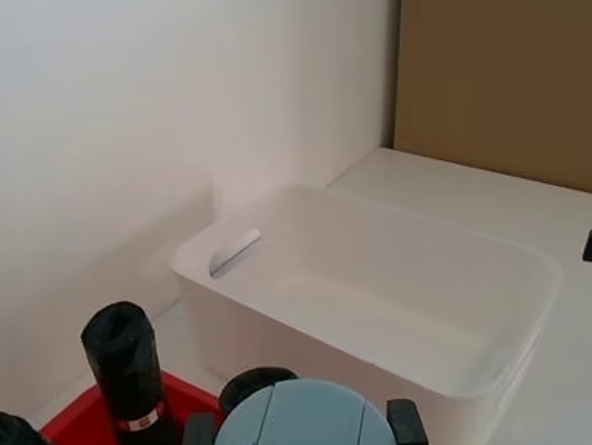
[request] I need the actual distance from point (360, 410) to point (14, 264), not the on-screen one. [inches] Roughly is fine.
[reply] about 16 in
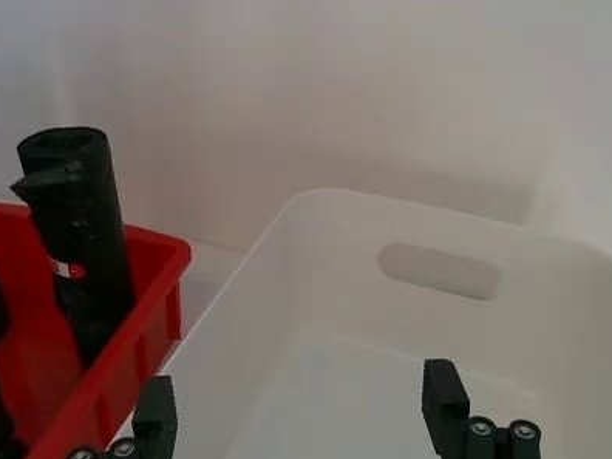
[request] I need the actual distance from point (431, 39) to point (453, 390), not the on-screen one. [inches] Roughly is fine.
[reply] about 11 in
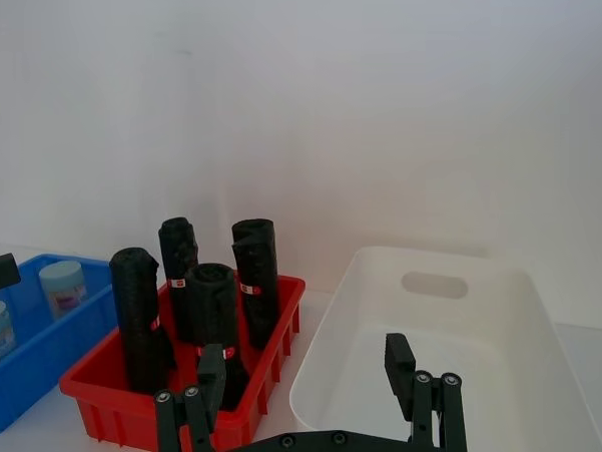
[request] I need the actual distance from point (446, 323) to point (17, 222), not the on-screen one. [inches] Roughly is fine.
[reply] about 31 in
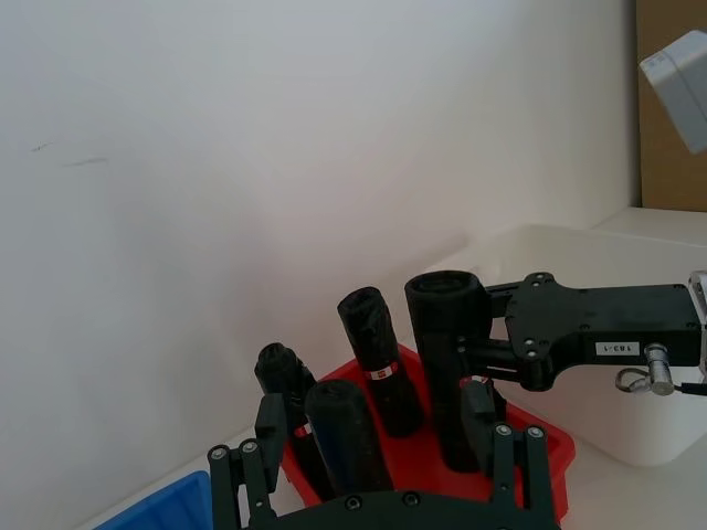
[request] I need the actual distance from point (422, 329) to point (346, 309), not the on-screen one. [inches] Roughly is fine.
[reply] about 5 in
